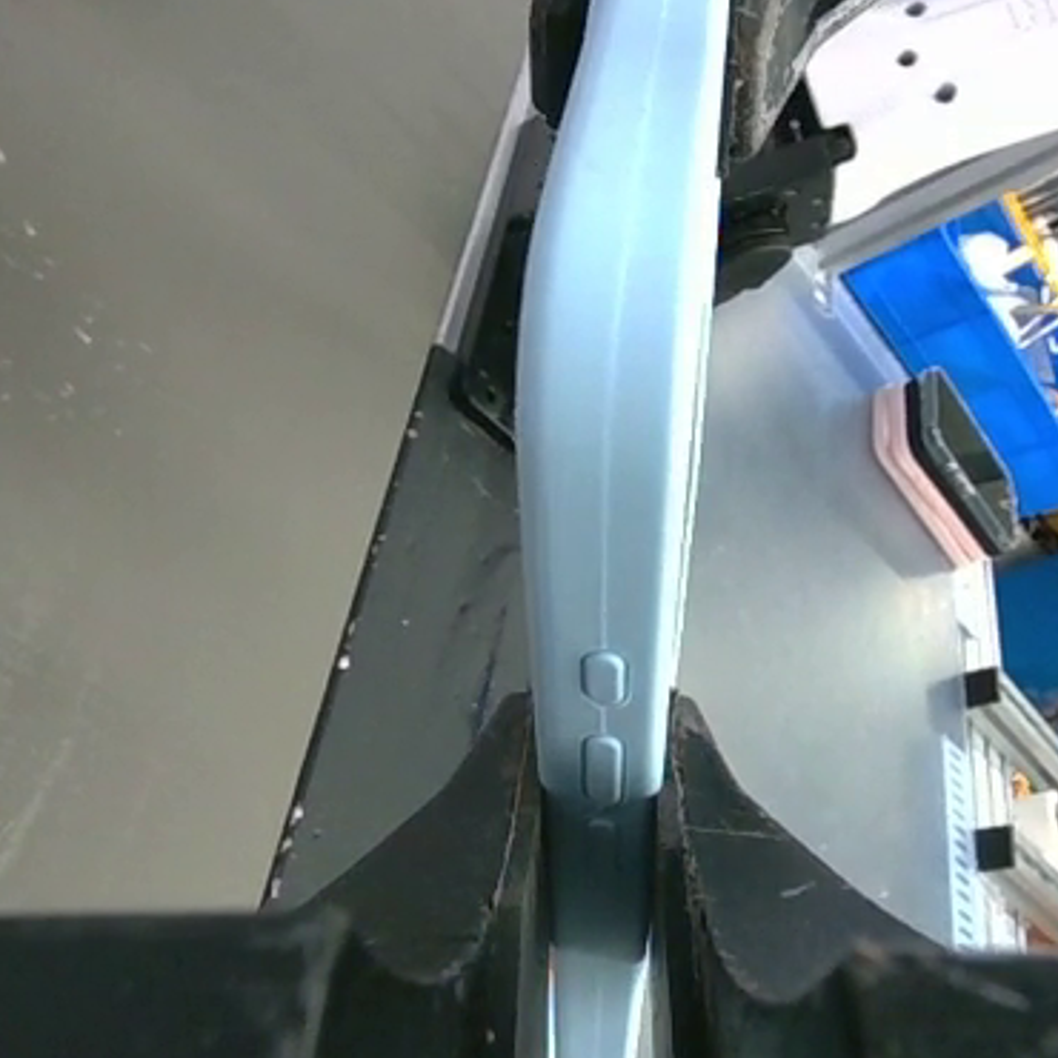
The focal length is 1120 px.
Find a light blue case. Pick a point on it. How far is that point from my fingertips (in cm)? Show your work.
Where the fingertips would meet: at (602, 723), depth ~ 14.9 cm
Light blue case: at (627, 218), depth ~ 7.2 cm
Ahead = object depth - fingertip depth = 7.2 - 14.9 = -7.7 cm
Right of the fingertips ~ 0.1 cm
Down from the fingertips ~ -4.2 cm
Straight-line distance = sqrt(ahead**2 + right**2 + down**2) = sqrt((-7.7)**2 + 0.1**2 + (-4.2)**2) = 8.8 cm
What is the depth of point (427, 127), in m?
0.494
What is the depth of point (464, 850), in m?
0.092
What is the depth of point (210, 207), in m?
0.378
